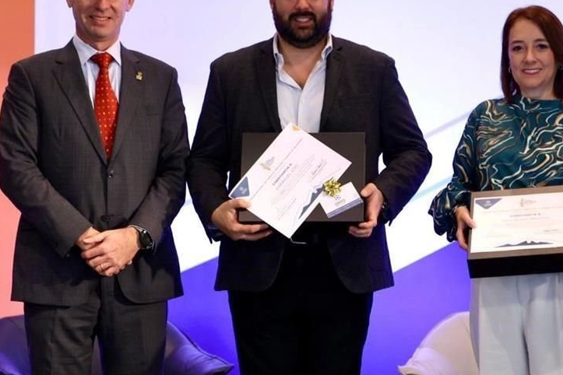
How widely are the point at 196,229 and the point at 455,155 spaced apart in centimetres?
230

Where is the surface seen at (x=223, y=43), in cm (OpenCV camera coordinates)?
(-30, -74, 569)

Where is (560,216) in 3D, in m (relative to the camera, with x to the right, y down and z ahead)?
(0.87, 0.09, 3.41)

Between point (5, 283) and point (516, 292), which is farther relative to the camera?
point (5, 283)

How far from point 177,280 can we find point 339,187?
0.72 meters

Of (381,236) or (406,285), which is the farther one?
(406,285)

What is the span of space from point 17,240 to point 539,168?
68.9 inches

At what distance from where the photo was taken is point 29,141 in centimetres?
365

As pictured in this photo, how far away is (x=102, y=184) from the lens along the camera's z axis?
3637 millimetres

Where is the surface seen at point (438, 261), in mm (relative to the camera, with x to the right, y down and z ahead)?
(800, 378, 5555)

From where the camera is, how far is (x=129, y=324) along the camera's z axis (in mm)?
3625

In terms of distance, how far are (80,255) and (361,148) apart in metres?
0.98

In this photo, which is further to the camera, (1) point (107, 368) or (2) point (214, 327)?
(2) point (214, 327)

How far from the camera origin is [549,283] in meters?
3.45

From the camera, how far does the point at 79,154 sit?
3631mm

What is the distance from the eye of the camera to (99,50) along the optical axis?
3.79 metres

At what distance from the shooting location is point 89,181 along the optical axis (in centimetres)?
363

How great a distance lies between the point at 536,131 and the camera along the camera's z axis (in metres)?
3.54

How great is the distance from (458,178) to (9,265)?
3053mm

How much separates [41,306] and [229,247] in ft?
2.10

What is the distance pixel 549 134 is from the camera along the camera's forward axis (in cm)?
353
